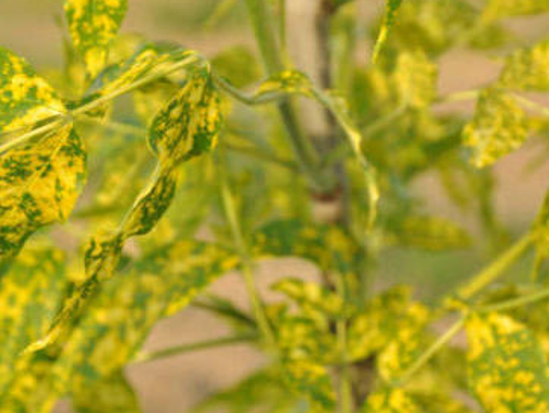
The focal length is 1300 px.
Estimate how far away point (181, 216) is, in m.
0.552
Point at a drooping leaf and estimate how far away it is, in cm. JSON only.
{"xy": [11, 377], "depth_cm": 50.0}
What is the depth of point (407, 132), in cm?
62.9
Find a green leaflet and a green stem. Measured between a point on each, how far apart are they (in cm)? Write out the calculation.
Green leaflet: at (149, 208), depth ≈ 36.2 cm
Green stem: at (246, 264), depth ≈ 51.0 cm
Gap in the image plane ≈ 3.6 cm
Depth gap = 51.0 - 36.2 = 14.8 cm
Straight-line distance = √(gap in the image plane² + depth gap²) = √(3.6² + 14.8²) = 15.2 cm
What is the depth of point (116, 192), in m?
0.551
